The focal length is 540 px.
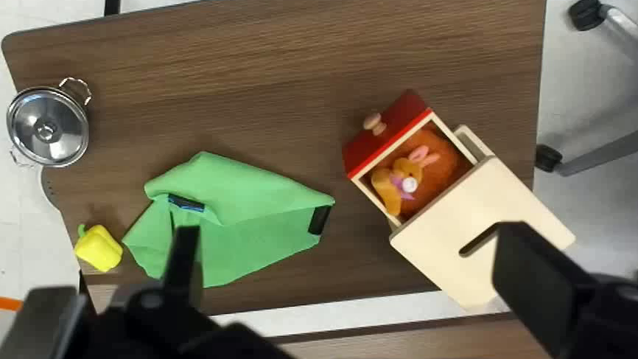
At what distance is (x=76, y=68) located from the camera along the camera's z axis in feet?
2.039

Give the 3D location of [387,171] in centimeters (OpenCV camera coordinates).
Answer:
(7.7, -0.9, 62.6)

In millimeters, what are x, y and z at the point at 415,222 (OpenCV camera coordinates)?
(106, 48, 619)

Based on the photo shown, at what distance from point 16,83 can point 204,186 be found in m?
0.260

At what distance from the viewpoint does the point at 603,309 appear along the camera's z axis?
0.359 ft

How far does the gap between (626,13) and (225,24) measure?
1.101 meters

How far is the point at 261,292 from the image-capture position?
0.780 meters

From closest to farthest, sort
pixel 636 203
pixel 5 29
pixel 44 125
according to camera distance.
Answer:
pixel 44 125, pixel 5 29, pixel 636 203

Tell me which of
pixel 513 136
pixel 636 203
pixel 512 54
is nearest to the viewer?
pixel 512 54

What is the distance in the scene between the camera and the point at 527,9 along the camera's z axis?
63.0 cm

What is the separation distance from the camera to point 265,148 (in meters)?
0.681

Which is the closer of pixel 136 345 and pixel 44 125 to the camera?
pixel 136 345

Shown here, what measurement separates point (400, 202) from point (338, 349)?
0.304 meters

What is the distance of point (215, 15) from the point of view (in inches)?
23.94

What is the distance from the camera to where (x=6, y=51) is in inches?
23.85

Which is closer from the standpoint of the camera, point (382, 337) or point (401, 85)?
point (401, 85)

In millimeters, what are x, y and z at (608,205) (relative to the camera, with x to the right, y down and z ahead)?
(770, 70, 1545)

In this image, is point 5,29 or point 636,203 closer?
point 5,29

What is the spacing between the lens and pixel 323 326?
1658 millimetres

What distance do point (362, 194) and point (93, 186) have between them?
355mm

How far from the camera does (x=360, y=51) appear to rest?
63.7 cm

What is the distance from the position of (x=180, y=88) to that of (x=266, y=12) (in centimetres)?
13.7

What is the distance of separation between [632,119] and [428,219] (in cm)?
107.5
